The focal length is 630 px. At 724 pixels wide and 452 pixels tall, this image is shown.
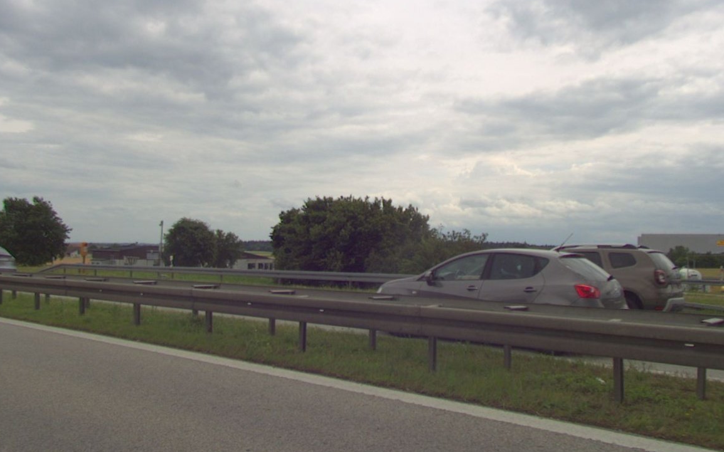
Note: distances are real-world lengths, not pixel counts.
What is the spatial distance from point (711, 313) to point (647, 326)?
2.40 ft

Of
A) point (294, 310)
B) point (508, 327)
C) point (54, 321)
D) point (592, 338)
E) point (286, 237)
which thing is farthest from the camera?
point (286, 237)

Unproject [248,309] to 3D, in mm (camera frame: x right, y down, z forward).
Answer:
(-1512, 1071, 8208)

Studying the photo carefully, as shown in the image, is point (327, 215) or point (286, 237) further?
point (286, 237)

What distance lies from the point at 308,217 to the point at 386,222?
520cm

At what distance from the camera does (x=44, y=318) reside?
1149cm

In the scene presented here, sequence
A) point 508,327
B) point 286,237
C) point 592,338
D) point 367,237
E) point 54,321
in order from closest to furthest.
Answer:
point 592,338 → point 508,327 → point 54,321 → point 367,237 → point 286,237

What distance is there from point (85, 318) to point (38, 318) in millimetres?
876

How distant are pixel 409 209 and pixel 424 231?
5.48ft

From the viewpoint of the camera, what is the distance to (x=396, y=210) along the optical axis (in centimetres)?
4025

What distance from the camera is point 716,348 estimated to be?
16.4 ft

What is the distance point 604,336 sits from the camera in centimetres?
548

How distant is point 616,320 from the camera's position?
643 cm

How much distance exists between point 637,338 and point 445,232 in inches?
1164

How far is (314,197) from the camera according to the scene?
4041 cm

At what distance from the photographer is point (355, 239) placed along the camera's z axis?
123 ft

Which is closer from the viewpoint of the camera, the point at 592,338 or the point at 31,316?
the point at 592,338

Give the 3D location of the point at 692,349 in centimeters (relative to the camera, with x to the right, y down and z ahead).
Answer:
(260, 95, 506)

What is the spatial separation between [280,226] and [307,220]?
8.10ft

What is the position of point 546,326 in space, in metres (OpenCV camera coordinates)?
(1.66, 0.88, 5.75)

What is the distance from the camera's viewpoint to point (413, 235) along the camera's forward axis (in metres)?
38.2

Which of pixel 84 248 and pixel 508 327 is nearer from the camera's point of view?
pixel 508 327

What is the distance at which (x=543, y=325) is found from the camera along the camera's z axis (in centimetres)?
579
